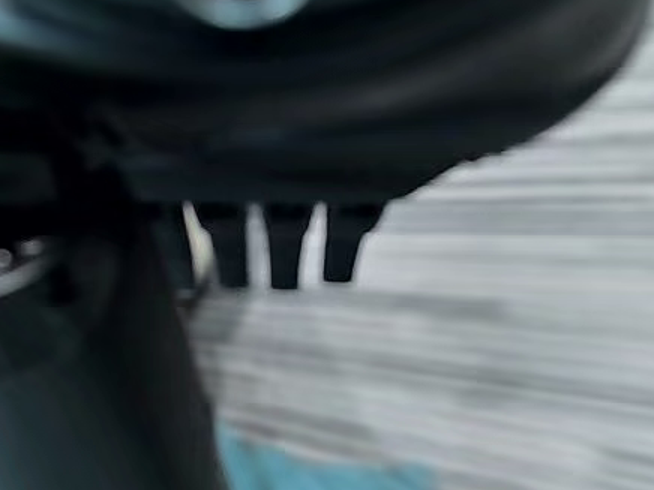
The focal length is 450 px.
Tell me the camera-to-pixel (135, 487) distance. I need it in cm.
6.8 cm

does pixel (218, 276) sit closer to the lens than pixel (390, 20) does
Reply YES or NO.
NO

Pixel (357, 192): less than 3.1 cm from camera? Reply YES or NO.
NO

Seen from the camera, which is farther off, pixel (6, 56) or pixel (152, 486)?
pixel (152, 486)

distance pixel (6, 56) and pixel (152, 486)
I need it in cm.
6.5 cm

